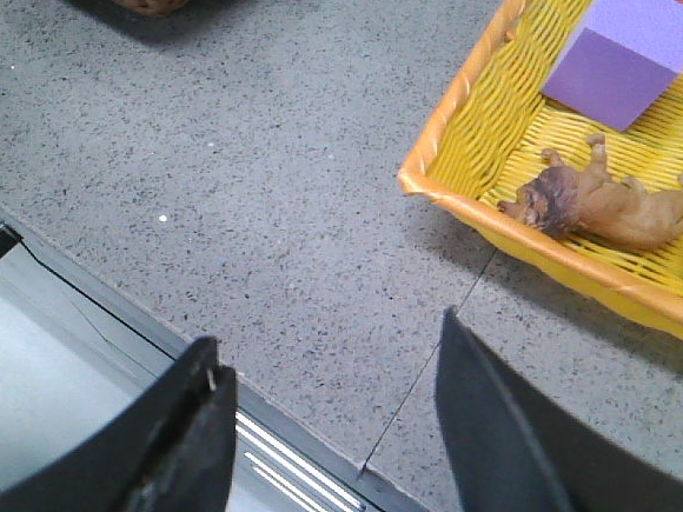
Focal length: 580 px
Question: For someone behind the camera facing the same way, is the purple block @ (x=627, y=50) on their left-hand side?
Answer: No.

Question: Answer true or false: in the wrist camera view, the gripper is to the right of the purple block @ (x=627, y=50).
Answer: False.

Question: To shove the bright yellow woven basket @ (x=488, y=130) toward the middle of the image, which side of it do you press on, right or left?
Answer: Right.

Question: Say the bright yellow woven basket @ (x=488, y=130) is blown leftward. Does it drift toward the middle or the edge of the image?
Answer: The middle.

